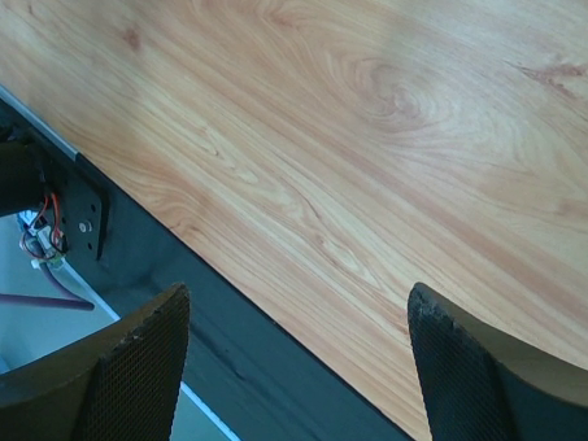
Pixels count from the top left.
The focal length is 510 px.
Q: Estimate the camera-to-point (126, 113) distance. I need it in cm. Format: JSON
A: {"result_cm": 36}
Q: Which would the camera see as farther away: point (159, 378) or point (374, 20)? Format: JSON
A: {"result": "point (374, 20)"}
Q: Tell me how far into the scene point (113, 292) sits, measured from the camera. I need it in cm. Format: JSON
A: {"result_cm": 44}
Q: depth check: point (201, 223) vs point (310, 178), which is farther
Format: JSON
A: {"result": "point (201, 223)"}
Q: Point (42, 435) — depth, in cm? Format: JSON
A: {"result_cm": 7}
